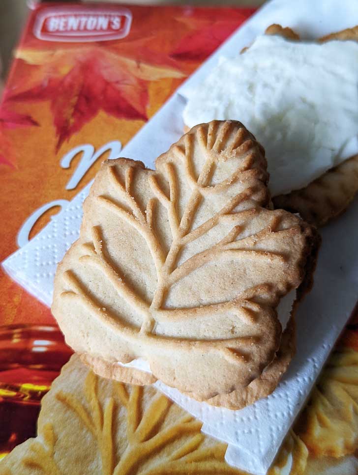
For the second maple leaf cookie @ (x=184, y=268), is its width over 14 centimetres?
No
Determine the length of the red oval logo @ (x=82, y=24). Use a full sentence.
The estimate for the length of the red oval logo @ (x=82, y=24) is 3.2 centimetres.
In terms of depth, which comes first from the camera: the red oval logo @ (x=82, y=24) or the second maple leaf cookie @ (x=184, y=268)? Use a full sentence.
Of the red oval logo @ (x=82, y=24) and the second maple leaf cookie @ (x=184, y=268), the shallower in depth is the second maple leaf cookie.
